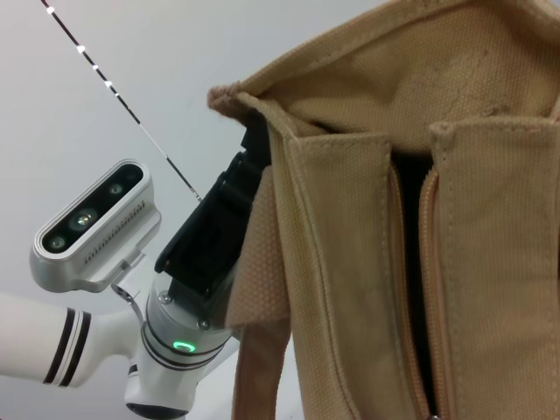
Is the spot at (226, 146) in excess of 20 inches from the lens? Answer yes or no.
Yes.
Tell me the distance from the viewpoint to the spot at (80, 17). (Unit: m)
0.705 meters.
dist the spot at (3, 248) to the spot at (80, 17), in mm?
322 millimeters.
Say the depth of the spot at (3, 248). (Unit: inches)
27.7 inches.
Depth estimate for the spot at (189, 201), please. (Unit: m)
0.756 meters.
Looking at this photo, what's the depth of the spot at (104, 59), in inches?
28.2 inches.
